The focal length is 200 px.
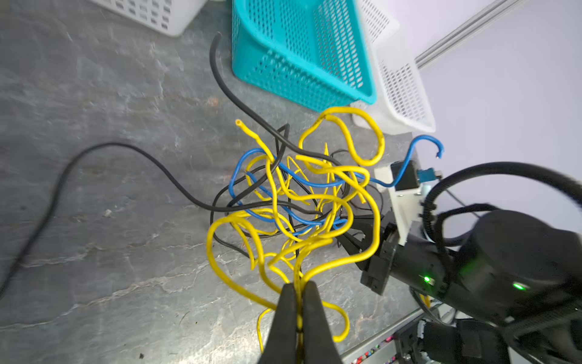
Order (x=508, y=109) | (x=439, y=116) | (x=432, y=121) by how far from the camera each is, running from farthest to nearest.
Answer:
(x=439, y=116) → (x=508, y=109) → (x=432, y=121)

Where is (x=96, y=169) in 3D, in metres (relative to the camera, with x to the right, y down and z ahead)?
(-0.187, -0.009, 0.193)

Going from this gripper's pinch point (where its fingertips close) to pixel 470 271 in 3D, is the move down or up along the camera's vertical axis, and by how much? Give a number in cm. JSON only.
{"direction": "down", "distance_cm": 2.2}

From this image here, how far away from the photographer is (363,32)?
0.408 m

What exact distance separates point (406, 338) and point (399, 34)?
28.79 inches

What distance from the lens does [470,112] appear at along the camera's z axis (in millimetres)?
660

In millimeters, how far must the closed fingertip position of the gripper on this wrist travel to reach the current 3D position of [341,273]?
282

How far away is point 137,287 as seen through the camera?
0.189 meters

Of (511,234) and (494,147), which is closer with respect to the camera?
(511,234)

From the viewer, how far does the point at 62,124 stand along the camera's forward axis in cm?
18.7

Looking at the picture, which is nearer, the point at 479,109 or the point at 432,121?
the point at 432,121

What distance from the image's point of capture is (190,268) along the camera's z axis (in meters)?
0.217

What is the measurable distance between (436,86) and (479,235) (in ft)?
2.507

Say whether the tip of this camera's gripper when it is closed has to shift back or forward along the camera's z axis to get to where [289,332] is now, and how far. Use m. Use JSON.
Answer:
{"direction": "back", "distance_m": 0.029}

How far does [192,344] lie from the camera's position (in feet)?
0.661

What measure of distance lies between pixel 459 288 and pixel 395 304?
0.249 metres

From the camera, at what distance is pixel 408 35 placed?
2.267 ft

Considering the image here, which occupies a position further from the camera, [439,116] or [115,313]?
[439,116]

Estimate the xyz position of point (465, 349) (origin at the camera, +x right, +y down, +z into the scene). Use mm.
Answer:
(290, 272, 348)

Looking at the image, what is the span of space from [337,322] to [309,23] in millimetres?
579

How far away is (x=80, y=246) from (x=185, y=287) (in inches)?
3.68

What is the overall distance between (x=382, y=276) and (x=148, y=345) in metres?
0.238

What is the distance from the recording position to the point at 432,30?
26.81 inches

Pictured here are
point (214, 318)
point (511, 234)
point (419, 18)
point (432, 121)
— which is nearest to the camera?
point (511, 234)

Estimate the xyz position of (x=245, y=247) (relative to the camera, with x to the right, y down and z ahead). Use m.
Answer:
(-0.063, 0.080, 0.259)

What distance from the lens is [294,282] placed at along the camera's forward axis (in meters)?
0.091

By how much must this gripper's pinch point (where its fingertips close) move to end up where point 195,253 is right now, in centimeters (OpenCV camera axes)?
(-10.8, 2.5, 13.0)
